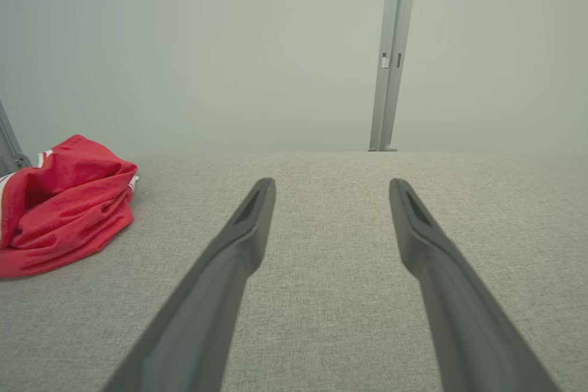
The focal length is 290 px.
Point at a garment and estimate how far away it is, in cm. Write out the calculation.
Location: (55, 212)
Edge pixels: (12, 173), (61, 266)
Size in pixels = sqrt((61 - 12)**2 + (266 - 173)**2) = 105 px
Actual size ~ 9.9 cm
Depth = focal length * actual size / size in pixels = 290 * 9.9 / 105 = 27.3 cm
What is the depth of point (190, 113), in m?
0.764
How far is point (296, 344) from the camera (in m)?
0.207
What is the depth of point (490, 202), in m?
0.363
